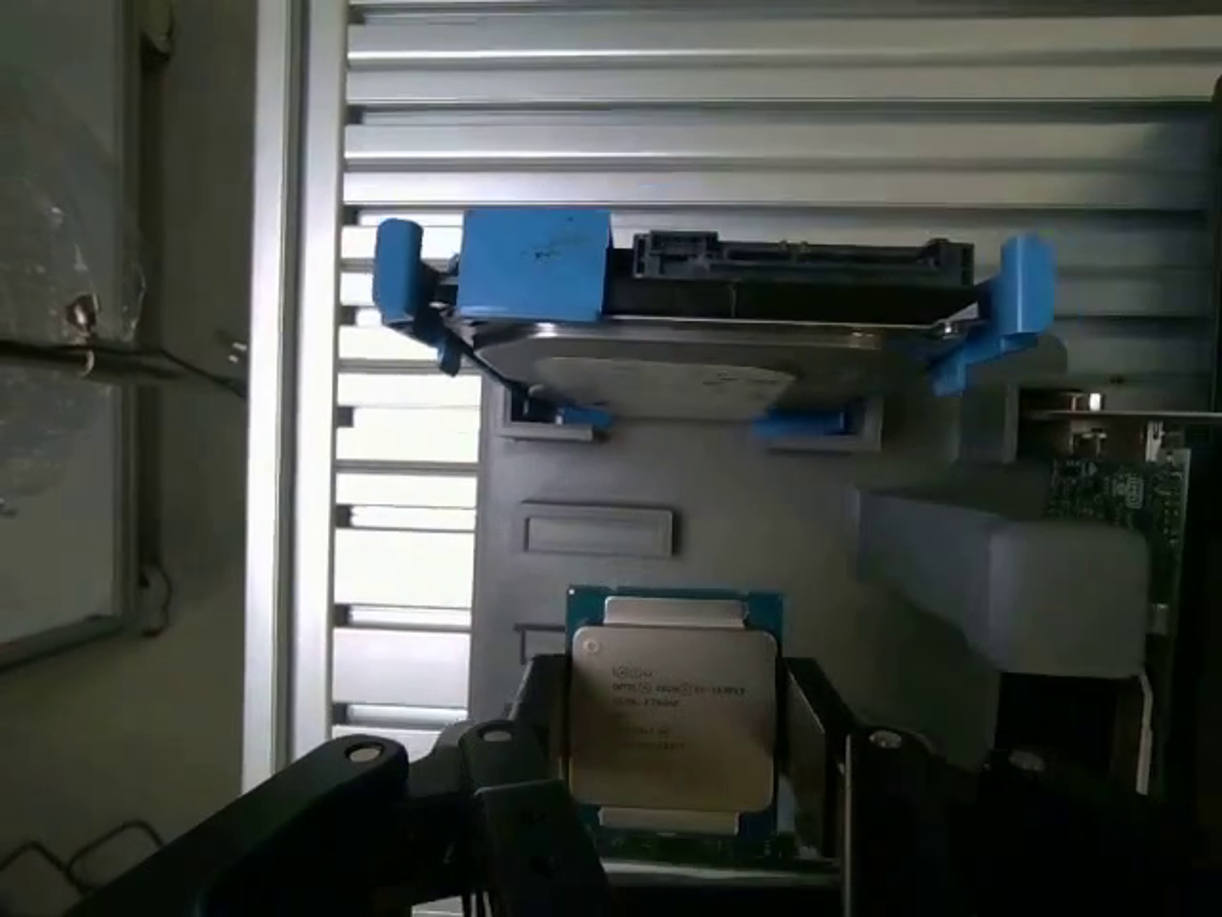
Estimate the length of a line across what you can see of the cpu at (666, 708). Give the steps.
Actual size ≈ 4.3 cm
Edges: (661, 829), (671, 593)
Size in pixels = √((671 − 661)² + (829 − 593)²) = 236 px
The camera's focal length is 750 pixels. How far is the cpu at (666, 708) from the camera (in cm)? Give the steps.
Distance from the camera = focal length × actual size / size in pixels = 750 × 4.3 / 236 = 13.7 cm
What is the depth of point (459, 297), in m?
0.13
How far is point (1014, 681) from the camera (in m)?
0.24
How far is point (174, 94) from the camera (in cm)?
113.3
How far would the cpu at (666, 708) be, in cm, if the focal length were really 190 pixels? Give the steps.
Distance from the camera = focal length × actual size / size in pixels = 190 × 4.3 / 236 = 3.5 cm
